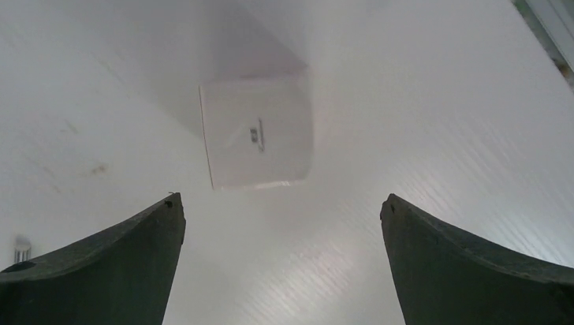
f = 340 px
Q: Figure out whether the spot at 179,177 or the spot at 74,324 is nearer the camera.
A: spot at 74,324
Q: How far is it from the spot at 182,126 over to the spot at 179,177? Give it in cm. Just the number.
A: 3.6
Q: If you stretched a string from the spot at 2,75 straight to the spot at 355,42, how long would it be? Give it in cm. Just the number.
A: 22.2
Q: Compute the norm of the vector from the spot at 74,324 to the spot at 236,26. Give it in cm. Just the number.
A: 17.3
